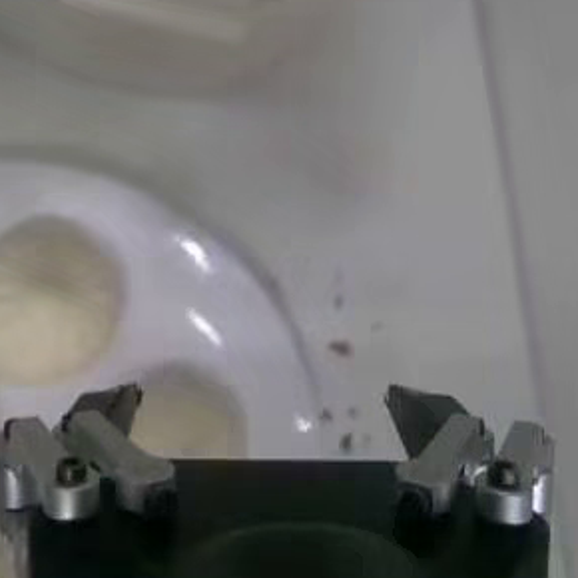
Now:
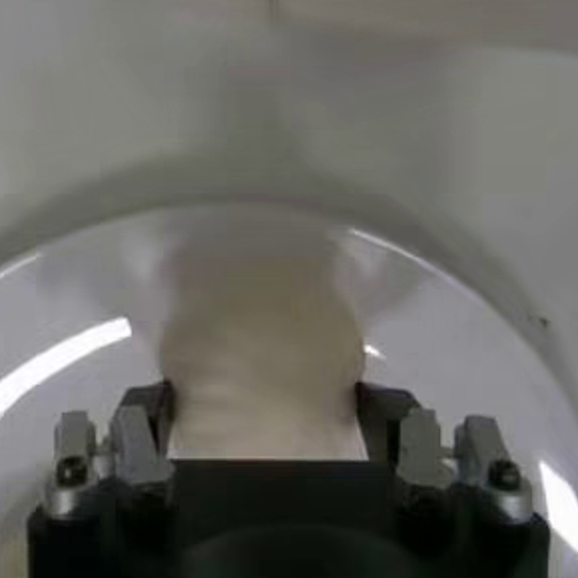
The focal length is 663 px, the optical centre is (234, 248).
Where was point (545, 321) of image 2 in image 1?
[274, 280]
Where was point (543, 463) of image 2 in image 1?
[269, 371]
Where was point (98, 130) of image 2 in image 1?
out of view
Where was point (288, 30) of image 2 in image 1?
[97, 74]
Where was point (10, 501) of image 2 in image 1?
out of view
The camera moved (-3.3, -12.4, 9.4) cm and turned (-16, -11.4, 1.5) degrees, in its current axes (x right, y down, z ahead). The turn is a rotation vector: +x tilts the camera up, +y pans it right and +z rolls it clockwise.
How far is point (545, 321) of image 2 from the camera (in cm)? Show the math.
Match in image 1: (274, 280)
Lens distortion: small
Without the rotation = (274, 280) rotated by (16, 11.4, -1.5) degrees = (412, 86)
Shift in y = 86 - 321 = -235 px
Pixels from centre = 86 - 248 = -162 px
Depth = (focal length * move down - pixels from centre * move ahead) / shift = (663 * (-12.4) - (-162) * 9.4) / (-235) = (-8221.2 - (-1522.8)) / (-235) = -6698.4 / (-235) = 28.5 cm
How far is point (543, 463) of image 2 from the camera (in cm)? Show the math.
Match in image 1: (269, 371)
Lens distortion: small
Without the rotation = (269, 371) rotated by (16, 11.4, -1.5) degrees = (405, 182)
Shift in y = 182 - 463 = -281 px
Pixels from centre = 182 - 248 = -66 px
Depth = (focal length * move down - pixels from centre * move ahead) / shift = (663 * (-12.4) - (-66) * 9.4) / (-281) = (-8221.2 - (-620.4)) / (-281) = -7600.8 / (-281) = 27.0 cm
